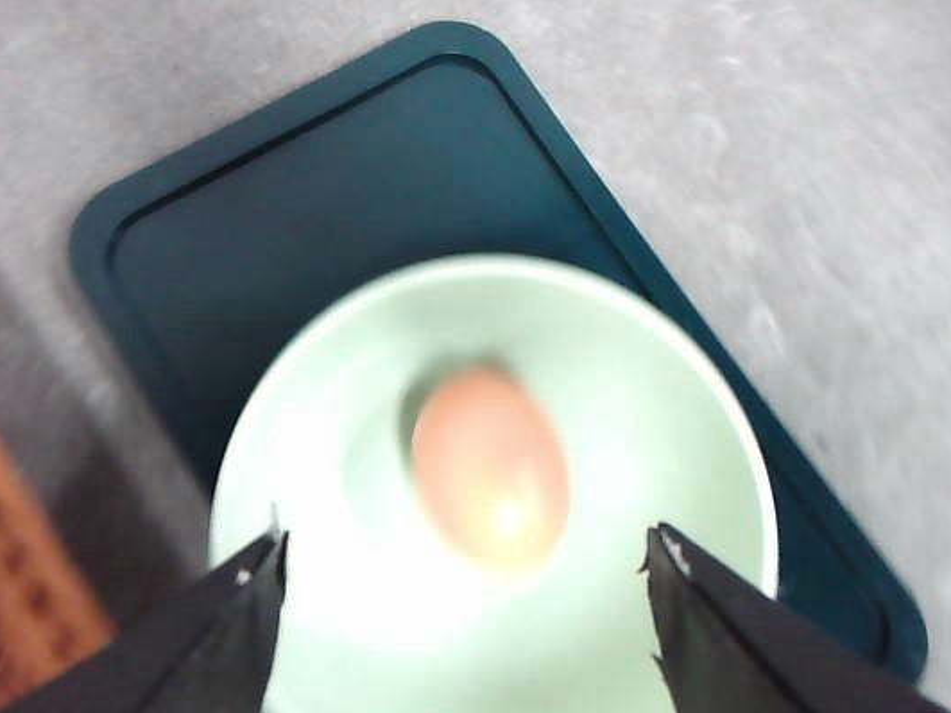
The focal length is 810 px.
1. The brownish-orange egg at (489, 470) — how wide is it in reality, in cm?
4.5
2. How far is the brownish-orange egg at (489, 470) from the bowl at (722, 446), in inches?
2.6
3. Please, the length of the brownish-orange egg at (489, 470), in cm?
6.3
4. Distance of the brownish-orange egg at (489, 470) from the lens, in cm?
23.9
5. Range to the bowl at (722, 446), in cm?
21.9
